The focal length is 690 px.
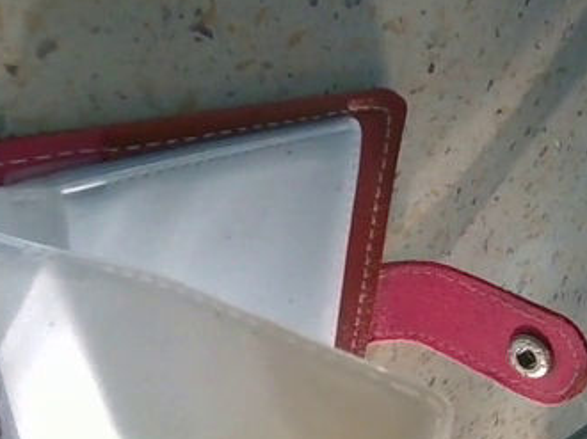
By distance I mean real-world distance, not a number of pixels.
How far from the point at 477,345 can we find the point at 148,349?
0.295 feet

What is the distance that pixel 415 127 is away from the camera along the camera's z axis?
142mm

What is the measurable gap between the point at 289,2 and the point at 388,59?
0.027 meters

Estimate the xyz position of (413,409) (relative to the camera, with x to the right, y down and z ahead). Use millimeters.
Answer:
(13, 21, 74)

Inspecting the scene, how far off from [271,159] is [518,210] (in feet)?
0.336

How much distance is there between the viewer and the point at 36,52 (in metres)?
0.087

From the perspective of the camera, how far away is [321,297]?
0.129 meters

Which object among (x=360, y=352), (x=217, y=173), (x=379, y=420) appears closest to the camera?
(x=379, y=420)

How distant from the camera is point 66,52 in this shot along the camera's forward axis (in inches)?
3.53

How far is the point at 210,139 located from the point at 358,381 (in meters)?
0.044

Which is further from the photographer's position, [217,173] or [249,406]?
[217,173]

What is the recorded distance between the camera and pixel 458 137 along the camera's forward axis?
0.503ft

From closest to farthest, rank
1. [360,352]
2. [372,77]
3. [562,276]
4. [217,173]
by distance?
[217,173], [372,77], [360,352], [562,276]

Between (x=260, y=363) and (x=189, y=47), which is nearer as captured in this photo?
(x=260, y=363)

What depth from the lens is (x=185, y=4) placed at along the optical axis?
3.86 inches

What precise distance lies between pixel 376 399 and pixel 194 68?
5.5 cm

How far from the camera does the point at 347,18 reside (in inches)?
4.67

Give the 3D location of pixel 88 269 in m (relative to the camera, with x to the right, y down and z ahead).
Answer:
(-0.024, 0.006, 0.083)

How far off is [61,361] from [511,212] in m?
0.130

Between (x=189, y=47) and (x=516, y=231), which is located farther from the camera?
(x=516, y=231)

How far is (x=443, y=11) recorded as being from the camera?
0.439 ft

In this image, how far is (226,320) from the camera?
0.251 ft

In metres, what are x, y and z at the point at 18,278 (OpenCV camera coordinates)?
(-0.034, 0.007, 0.086)
